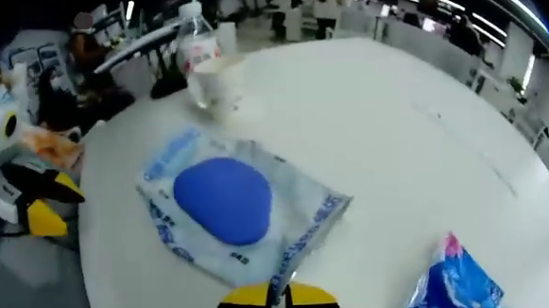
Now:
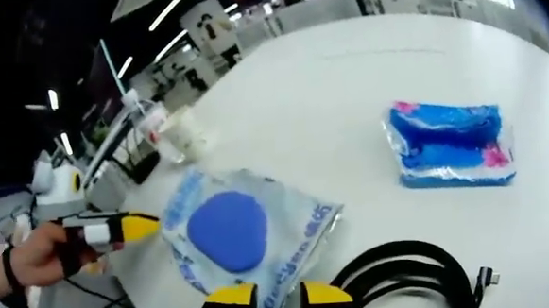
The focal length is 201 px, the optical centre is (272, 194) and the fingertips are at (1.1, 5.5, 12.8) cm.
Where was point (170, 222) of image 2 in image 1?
[151, 174]
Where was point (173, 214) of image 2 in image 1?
[156, 166]
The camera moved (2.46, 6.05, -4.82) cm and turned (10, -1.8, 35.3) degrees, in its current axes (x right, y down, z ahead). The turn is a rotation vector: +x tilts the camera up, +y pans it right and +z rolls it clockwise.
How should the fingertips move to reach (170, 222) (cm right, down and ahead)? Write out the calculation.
Same point in image 1: (151, 174)
Lens distortion: too large to triangulate
Depth ≈ 23.2 cm
Right of the camera ≈ -13.1 cm
Down from the camera ≈ 3.6 cm
Offset = (right, down, depth) - fingertips = (-13.1, 3.6, 23.2) - (1.1, 5.5, 12.8) = (-14.2, -1.9, 10.4) cm
Would closing now pinch that exact spot? no
